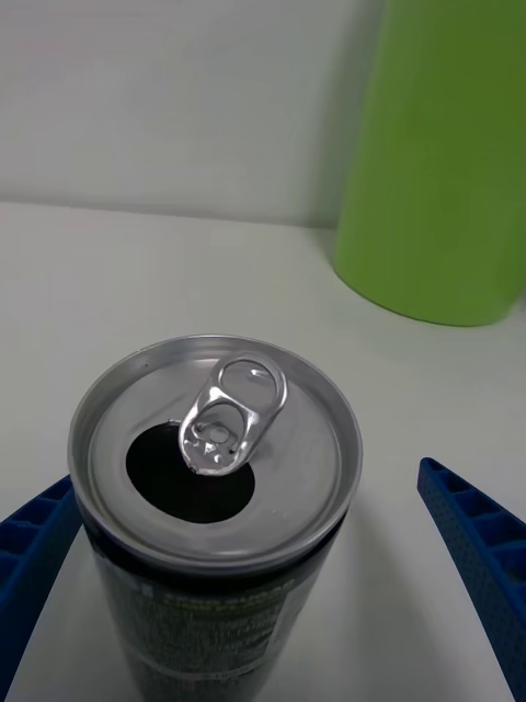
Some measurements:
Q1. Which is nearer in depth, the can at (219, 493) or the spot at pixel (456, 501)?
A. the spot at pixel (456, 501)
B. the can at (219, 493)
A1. B

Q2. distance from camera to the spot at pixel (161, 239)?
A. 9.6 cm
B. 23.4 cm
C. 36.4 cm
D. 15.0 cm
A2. C

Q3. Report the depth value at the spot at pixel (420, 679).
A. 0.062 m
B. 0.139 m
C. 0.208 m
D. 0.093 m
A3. B

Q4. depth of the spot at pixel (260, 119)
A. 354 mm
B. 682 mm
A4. A

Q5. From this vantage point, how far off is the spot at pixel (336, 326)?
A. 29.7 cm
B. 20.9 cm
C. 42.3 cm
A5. A

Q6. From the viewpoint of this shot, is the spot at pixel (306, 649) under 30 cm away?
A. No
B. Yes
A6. B

